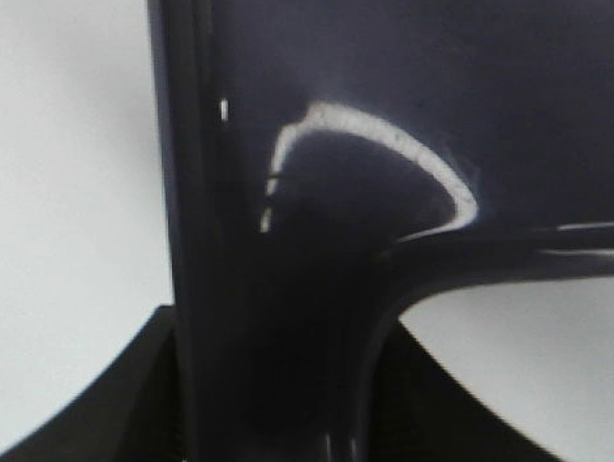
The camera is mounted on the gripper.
nearer item, the surface at [37, 341] vs the surface at [22, 16] - The surface at [22, 16]
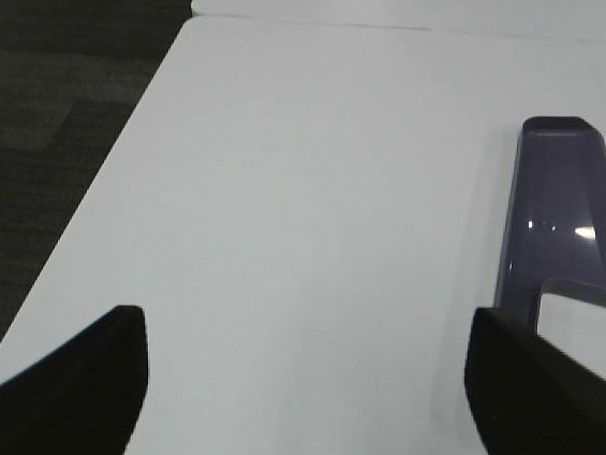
nearer item, the surface at [526, 415] vs the surface at [351, 89] - The surface at [526, 415]
